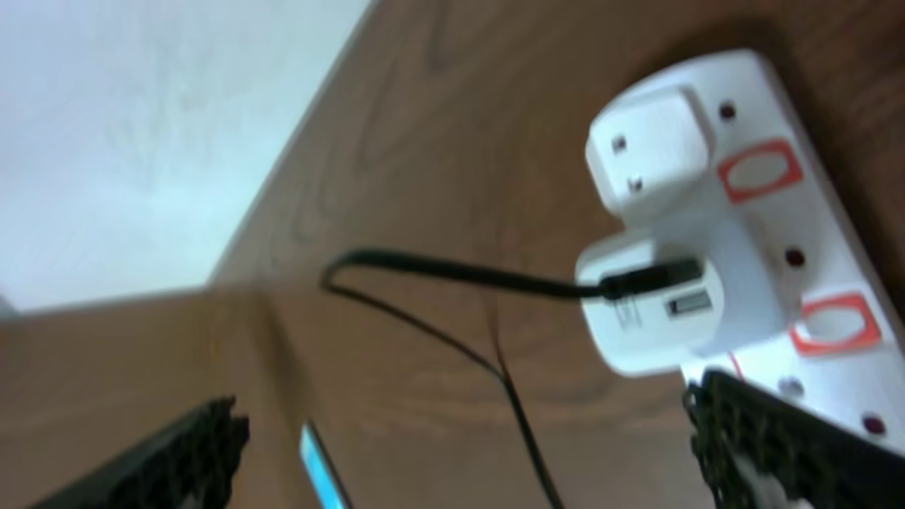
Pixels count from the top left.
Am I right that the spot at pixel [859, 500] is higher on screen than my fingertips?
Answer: No.
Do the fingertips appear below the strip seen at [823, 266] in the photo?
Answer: Yes.
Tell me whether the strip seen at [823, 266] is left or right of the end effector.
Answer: Right.
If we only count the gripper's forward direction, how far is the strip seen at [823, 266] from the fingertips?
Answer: Roughly 5.9 cm.
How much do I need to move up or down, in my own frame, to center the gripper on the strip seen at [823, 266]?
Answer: Up 0.7 cm.
